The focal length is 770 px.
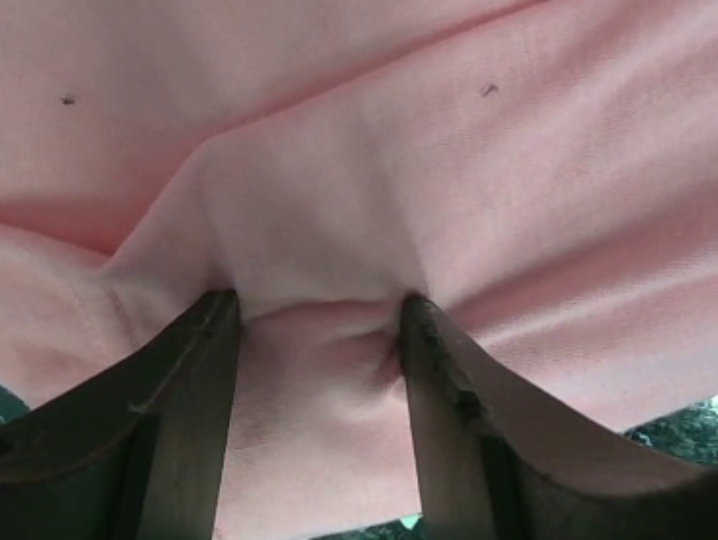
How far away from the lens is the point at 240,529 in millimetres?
178

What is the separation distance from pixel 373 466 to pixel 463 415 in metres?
0.083

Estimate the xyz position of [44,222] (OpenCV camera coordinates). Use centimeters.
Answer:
(-5.7, -0.9, 13.6)

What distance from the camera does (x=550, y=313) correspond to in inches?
5.68

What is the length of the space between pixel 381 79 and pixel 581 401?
85 millimetres

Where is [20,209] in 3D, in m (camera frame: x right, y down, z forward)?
(-0.061, -0.011, 0.134)

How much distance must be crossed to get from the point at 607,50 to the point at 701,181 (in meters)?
0.032

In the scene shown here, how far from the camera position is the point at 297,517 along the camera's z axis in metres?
0.176

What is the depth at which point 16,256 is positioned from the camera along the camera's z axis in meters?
0.137

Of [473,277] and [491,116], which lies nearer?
[491,116]

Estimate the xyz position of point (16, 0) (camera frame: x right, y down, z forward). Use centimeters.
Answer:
(-5.2, -4.0, 11.0)

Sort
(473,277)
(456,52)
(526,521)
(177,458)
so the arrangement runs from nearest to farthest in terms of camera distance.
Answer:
(526,521)
(177,458)
(456,52)
(473,277)

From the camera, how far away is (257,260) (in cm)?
13.6

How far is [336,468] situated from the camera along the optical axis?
0.549 ft

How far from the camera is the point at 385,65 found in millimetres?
116

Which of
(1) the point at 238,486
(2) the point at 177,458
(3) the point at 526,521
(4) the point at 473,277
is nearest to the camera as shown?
(3) the point at 526,521

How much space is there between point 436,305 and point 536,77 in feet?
0.157

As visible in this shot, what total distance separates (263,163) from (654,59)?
0.063 meters

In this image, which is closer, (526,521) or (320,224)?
(526,521)

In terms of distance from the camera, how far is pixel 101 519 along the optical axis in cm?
6.2

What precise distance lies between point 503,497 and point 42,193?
0.098m

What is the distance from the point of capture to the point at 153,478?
0.078 metres

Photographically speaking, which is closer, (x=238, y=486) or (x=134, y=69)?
(x=134, y=69)
